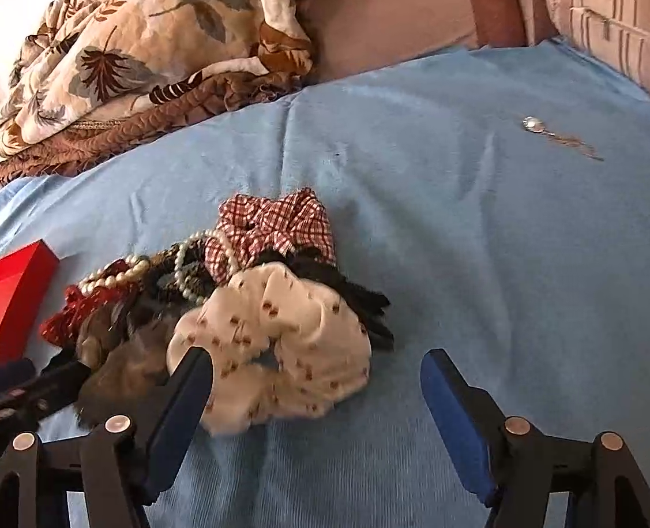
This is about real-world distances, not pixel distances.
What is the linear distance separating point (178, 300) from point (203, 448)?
0.109 meters

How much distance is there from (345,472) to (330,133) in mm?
297

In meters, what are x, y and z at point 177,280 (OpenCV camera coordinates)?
(-0.105, 0.012, 0.238)

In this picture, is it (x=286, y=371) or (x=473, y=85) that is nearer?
(x=286, y=371)

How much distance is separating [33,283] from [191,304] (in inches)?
8.49

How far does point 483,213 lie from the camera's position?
0.728 feet

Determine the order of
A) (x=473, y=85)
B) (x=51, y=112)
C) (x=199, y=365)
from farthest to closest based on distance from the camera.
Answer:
(x=51, y=112)
(x=473, y=85)
(x=199, y=365)

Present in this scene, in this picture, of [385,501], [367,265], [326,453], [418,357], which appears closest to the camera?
[385,501]

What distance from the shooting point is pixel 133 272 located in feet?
0.813

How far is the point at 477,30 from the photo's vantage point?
1.360 ft

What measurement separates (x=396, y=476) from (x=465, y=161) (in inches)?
9.10

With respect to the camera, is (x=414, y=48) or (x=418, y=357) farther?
(x=414, y=48)

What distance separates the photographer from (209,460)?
15.9 cm

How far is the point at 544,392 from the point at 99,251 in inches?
15.20

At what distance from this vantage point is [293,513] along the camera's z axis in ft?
0.438

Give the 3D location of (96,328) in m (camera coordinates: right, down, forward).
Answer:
(-0.140, 0.040, 0.183)

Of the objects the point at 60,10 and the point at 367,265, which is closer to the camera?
the point at 367,265

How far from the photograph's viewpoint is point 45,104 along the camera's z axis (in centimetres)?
40.0

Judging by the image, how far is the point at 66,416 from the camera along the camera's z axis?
0.623 ft

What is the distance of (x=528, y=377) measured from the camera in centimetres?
14.7

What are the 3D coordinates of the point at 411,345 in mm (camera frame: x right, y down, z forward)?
(45, 42, 178)

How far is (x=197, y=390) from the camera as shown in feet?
0.303

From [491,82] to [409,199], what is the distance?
0.747 feet
